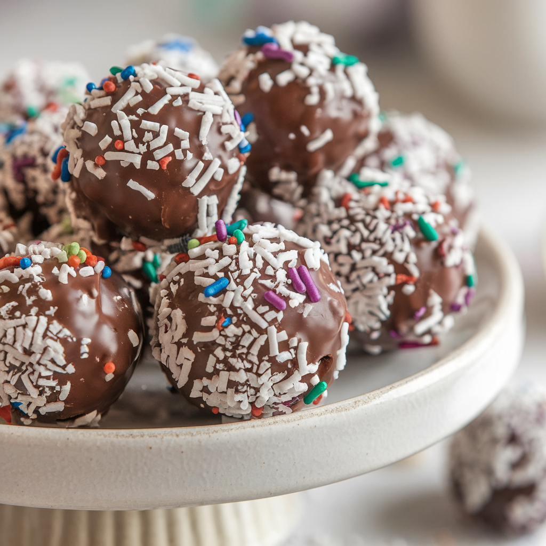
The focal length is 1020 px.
(1) check: width of the chocolate truffle at <252, 323> < 0.041 meters?
Solution: Yes.
(2) Length of the straight line joining the green sprinkle at <364, 182> and the purple sprinkle at <309, 283>? (in metres)
Solution: Around 0.038 meters.
(3) Depth reading at the chocolate truffle at <252, 323>? (in metres)
Solution: Around 0.156 meters.
(4) Is the green sprinkle at <364, 182> or the purple sprinkle at <309, 283> the nearer one?
Solution: The purple sprinkle.
